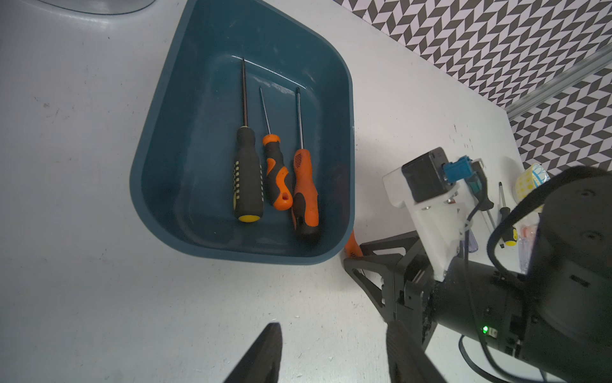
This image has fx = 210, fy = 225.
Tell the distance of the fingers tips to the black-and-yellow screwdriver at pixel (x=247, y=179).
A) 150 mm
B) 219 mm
A) 150 mm

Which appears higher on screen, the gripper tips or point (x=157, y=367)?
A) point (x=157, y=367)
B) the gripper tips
B) the gripper tips

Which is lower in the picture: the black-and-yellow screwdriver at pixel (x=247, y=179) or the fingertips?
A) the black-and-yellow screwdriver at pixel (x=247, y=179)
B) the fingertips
B) the fingertips

